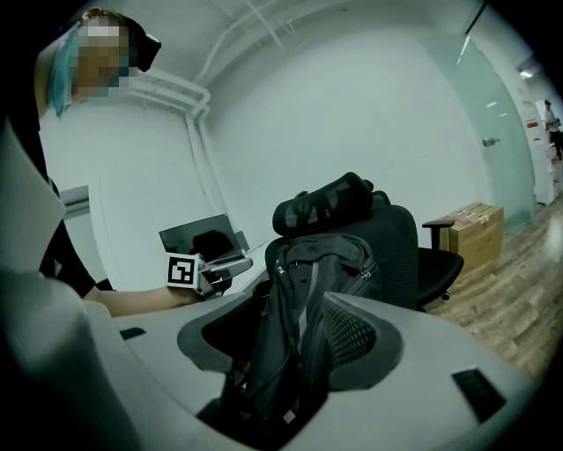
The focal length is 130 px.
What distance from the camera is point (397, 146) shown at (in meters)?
0.93

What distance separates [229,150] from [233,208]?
0.80m

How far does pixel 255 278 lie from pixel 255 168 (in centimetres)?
126.8

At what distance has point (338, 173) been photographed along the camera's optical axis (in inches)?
48.02

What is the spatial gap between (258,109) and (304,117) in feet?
2.06

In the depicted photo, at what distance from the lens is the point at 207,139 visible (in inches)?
63.60

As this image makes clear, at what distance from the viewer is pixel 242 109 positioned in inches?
56.04

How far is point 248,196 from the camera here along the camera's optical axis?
161.9cm

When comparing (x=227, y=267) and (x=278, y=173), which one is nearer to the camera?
(x=227, y=267)

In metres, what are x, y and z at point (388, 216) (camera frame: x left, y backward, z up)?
(-0.313, -0.327, 0.028)

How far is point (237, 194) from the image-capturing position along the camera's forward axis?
1668 mm

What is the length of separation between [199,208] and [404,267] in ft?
5.49

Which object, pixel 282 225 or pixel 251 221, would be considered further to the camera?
pixel 251 221

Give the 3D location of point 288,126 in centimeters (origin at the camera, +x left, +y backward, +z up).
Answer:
(-7.5, -128.8, 111.4)

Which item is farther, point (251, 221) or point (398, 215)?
point (251, 221)

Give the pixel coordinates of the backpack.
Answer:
[307,300]

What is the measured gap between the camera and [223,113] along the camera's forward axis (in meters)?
1.53

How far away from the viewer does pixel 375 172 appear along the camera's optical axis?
1084 mm
